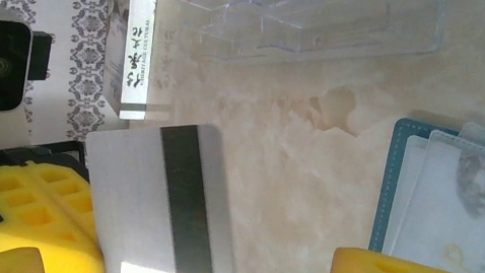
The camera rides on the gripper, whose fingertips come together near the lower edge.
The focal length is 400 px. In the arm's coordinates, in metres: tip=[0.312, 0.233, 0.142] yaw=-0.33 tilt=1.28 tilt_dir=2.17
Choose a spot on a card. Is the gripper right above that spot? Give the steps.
Card: at (160, 247)
Where the gripper would land: (211, 266)
Error right in the picture ≈ -0.013 m
Error up in the picture ≈ 0.003 m
Picture right, in the arm's axes = (cos(yaw), sin(yaw)) = (cos(-0.33), sin(-0.33)) = (0.946, -0.324)
Picture up, in the arm's axes = (-sin(yaw), cos(yaw)) = (0.324, 0.946)
Move = error right × picture right + error up × picture up = -0.013 × (0.946, -0.324) + 0.003 × (0.324, 0.946) = (-0.011, 0.007) m
New position = tip + move = (0.312, 0.233) + (-0.011, 0.007) = (0.301, 0.240) m
Distance to move = √((-0.011)² + 0.007²) = 0.013 m
Lined up (within 0.02 m)? 0.013 < 0.02, so yes
